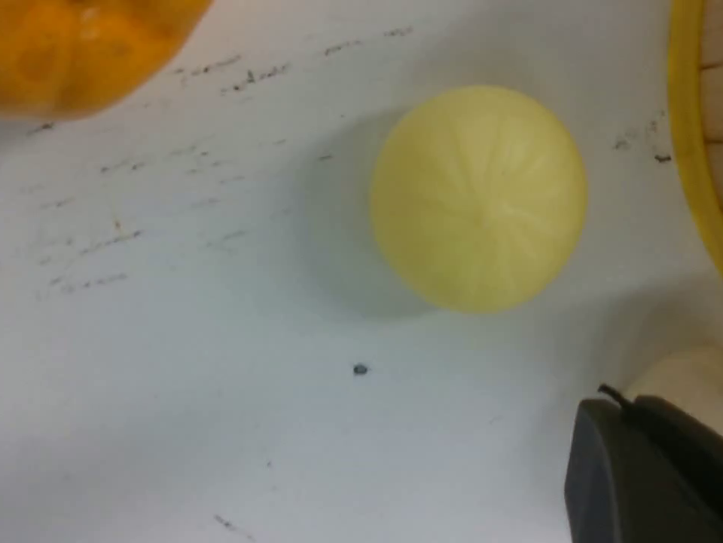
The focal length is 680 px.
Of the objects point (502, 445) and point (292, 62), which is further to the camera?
point (502, 445)

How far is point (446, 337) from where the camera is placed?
199 mm

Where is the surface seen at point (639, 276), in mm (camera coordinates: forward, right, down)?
(199, 81, 1)

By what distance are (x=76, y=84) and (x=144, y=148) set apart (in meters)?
0.05

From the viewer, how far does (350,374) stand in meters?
0.20

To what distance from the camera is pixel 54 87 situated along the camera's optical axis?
0.438 ft

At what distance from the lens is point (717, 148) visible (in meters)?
0.17

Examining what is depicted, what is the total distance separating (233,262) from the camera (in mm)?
193

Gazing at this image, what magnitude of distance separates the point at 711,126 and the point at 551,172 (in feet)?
0.16

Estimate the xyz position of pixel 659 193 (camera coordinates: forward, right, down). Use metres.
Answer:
(0.195, 0.085, -0.022)

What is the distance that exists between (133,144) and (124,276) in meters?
0.04

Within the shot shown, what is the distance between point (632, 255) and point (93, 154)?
0.505 feet

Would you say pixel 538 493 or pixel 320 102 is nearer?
pixel 320 102

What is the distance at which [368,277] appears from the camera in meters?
0.20

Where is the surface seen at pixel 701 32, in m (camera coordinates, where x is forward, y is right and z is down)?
(0.174, 0.086, -0.060)

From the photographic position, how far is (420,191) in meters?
0.16

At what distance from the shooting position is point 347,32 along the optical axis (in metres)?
0.18

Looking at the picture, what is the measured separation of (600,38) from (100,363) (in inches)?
6.57

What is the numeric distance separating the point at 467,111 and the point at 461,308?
1.85 inches

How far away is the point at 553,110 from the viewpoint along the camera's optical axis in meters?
0.19
